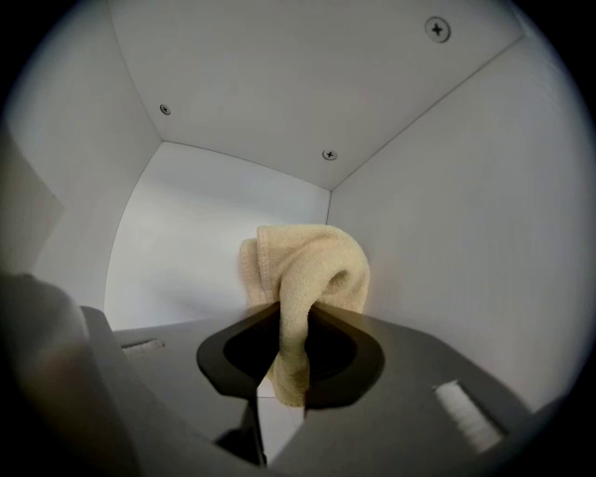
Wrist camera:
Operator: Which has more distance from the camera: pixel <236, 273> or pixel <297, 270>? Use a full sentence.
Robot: Of the pair pixel <297, 270> and pixel <236, 273>, the one farther out is pixel <236, 273>.
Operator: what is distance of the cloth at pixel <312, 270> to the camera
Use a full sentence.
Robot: The cloth at pixel <312, 270> has a depth from the camera of 9.4 centimetres.
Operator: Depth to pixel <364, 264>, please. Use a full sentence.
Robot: The distance between the lens and pixel <364, 264> is 10.0 centimetres.
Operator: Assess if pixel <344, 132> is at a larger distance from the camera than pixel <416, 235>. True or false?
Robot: True.
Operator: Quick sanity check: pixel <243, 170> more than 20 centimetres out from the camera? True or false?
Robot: False.
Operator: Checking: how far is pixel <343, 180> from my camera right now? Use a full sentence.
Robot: The estimated depth of pixel <343, 180> from the camera is 15.9 centimetres.
